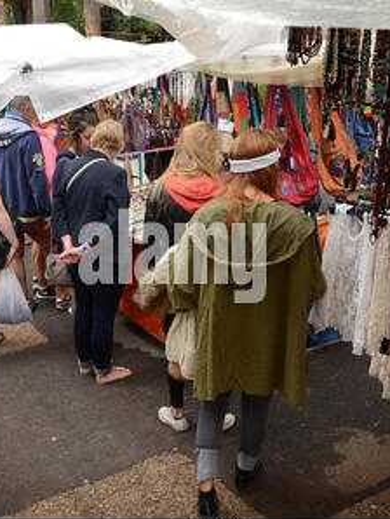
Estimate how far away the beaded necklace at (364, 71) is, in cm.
285.7
